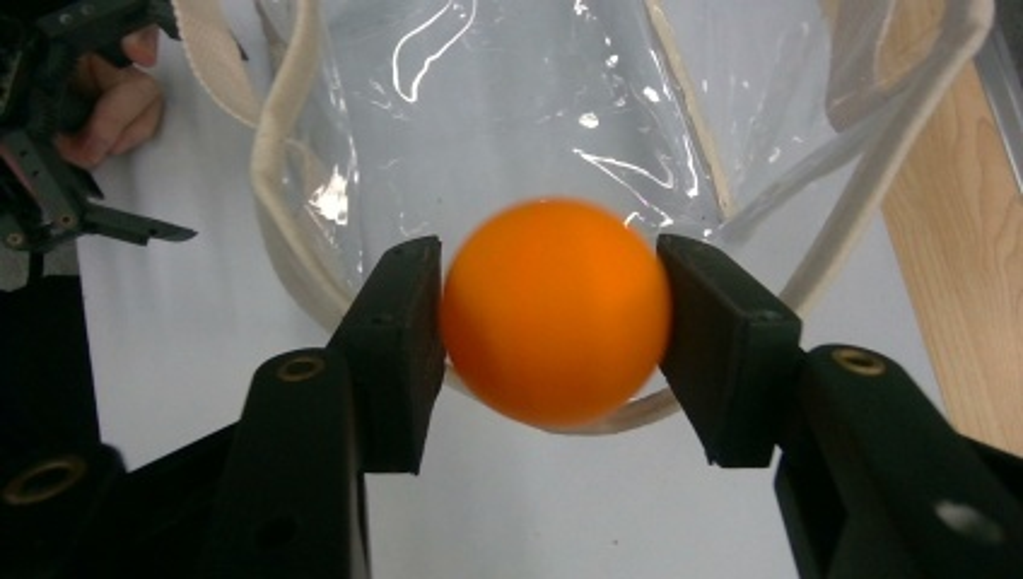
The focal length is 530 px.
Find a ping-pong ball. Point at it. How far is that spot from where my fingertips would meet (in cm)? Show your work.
Where the fingertips would meet: at (551, 329), depth ~ 11.2 cm
Ping-pong ball: at (556, 302), depth ~ 8.5 cm
Ahead = object depth - fingertip depth = 8.5 - 11.2 = -2.7 cm
Right of the fingertips ~ -0.1 cm
Down from the fingertips ~ -0.6 cm
Straight-line distance = sqrt(ahead**2 + right**2 + down**2) = sqrt((-2.7)**2 + (-0.1)**2 + (-0.6)**2) = 2.8 cm
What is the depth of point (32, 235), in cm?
24.0
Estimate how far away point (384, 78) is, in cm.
33.8
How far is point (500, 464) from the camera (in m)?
0.31
